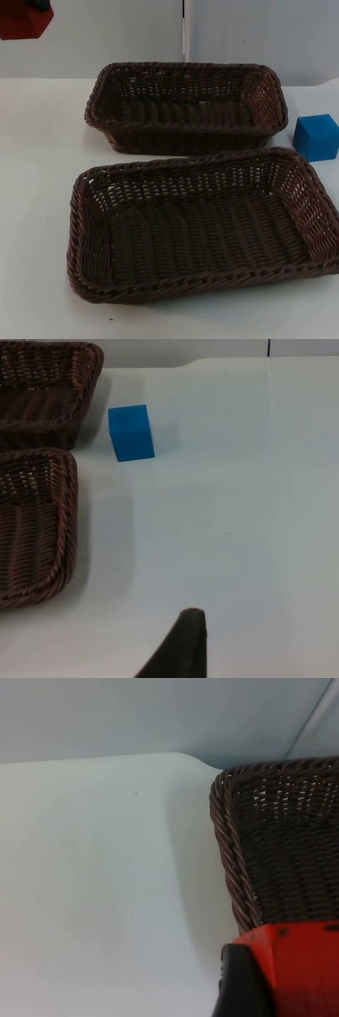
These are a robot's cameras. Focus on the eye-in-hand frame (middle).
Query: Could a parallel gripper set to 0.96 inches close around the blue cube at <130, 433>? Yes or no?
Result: no
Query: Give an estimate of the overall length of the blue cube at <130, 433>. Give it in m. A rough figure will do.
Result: 0.07 meters
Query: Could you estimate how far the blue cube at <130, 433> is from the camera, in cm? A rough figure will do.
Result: 53 centimeters
